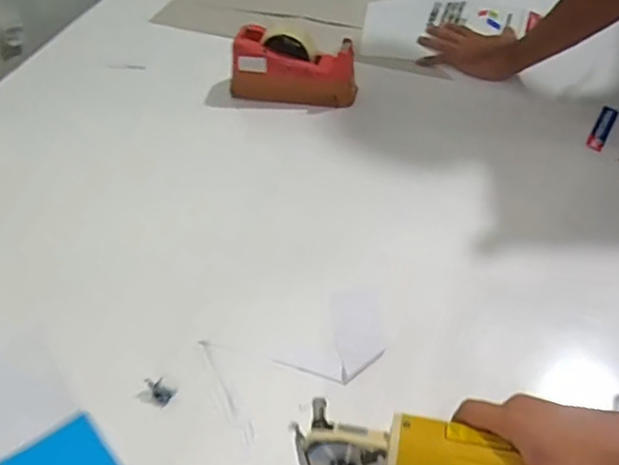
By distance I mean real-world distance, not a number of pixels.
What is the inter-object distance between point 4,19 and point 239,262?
927 mm

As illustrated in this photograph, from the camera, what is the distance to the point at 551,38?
832 millimetres

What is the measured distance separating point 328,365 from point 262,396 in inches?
3.07

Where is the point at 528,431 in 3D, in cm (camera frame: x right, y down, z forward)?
(16.7, 15.1, 43.3)

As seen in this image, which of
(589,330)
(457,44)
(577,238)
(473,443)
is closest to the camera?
(473,443)

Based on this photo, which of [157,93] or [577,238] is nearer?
[577,238]

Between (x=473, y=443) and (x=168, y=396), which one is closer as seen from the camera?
(x=473, y=443)

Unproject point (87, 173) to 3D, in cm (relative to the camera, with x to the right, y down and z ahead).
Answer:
(-29.8, -7.9, 76.3)

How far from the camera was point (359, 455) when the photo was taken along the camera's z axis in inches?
18.17

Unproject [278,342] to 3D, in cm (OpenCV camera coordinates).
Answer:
(-3.5, 12.5, 64.2)

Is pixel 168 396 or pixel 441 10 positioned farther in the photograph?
pixel 441 10

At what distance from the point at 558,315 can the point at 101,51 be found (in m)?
0.903

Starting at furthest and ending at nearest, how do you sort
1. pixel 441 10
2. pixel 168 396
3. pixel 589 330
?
pixel 441 10, pixel 589 330, pixel 168 396

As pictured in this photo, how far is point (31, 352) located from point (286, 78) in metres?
0.541

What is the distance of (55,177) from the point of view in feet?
2.497

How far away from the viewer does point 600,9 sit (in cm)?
75.7

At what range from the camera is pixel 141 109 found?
94.5 centimetres

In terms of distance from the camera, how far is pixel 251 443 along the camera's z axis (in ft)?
1.867

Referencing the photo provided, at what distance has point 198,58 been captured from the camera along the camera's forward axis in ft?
3.461

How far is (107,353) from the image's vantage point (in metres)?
0.634

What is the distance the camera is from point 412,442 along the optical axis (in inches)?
17.69

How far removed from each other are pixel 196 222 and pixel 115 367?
8.22 inches

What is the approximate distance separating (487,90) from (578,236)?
28.7 centimetres
